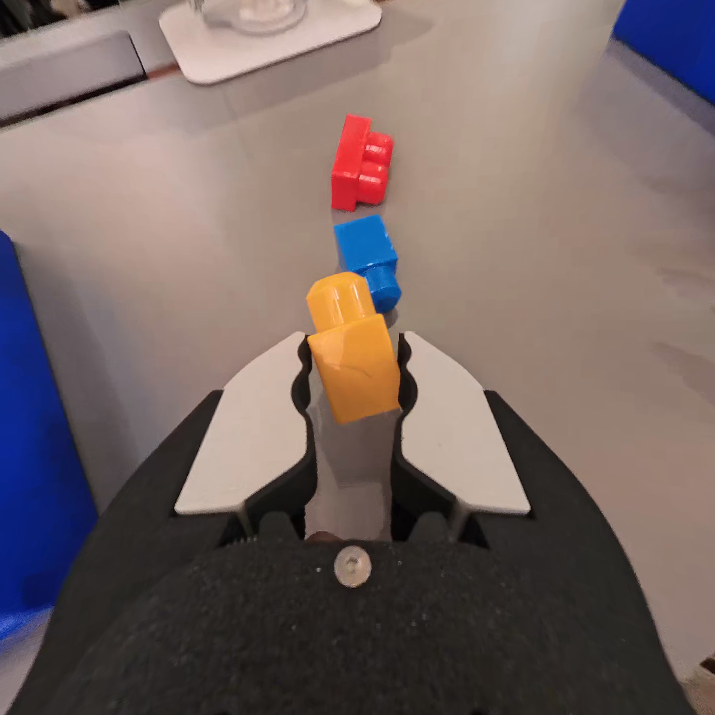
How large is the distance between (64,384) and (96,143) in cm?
24.2

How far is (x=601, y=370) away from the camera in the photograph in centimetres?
18.2

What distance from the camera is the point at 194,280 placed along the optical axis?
8.74 inches

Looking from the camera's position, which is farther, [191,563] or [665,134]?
[665,134]

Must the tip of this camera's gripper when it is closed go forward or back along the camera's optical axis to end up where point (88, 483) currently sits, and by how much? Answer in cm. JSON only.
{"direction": "forward", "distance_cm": 2.9}

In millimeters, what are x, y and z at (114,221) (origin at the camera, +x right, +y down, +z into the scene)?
(-200, -112, 247)

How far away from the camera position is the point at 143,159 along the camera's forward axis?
0.272 meters

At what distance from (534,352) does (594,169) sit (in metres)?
0.175

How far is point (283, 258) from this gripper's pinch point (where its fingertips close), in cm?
11.8

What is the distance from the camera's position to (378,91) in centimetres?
29.0

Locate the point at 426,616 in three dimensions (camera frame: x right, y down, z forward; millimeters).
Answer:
(10, 38, 43)

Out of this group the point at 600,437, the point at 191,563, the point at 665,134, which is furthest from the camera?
the point at 665,134

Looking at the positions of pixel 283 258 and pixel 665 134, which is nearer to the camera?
pixel 283 258

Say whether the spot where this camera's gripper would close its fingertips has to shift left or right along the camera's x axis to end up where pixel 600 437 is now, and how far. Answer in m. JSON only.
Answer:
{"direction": "right", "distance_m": 0.138}

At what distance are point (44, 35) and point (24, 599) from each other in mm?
592

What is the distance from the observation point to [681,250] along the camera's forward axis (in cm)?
20.9

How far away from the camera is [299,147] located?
0.878 ft

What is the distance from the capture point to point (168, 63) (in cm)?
32.5

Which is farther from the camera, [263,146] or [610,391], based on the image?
[263,146]

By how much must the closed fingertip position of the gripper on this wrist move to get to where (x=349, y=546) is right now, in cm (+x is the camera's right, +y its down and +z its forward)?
(0.0, 4.2, -9.2)

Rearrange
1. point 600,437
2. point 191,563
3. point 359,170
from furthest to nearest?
point 359,170, point 600,437, point 191,563

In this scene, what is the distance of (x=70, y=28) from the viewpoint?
0.361 meters

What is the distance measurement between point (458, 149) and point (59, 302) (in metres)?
0.338

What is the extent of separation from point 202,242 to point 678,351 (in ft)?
1.093

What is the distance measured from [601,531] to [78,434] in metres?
0.253

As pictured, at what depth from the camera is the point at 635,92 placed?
271 mm

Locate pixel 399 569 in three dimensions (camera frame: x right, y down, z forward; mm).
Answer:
(7, 34, 49)
